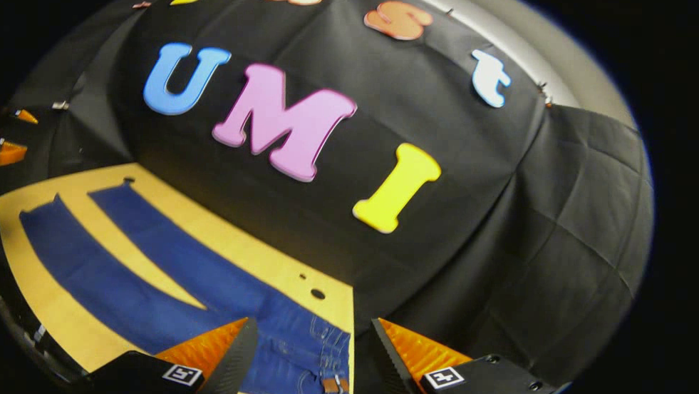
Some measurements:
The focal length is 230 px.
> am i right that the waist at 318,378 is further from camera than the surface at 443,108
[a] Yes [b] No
[b] No
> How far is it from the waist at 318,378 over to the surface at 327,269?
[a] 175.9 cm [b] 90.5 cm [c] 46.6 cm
[c] 46.6 cm
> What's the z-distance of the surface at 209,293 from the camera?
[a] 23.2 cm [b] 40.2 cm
[b] 40.2 cm
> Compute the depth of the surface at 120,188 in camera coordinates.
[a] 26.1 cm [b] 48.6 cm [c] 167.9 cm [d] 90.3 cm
[b] 48.6 cm
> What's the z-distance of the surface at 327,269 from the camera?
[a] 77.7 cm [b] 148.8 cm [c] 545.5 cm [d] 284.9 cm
[a] 77.7 cm
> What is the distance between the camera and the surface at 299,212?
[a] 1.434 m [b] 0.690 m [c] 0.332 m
[b] 0.690 m
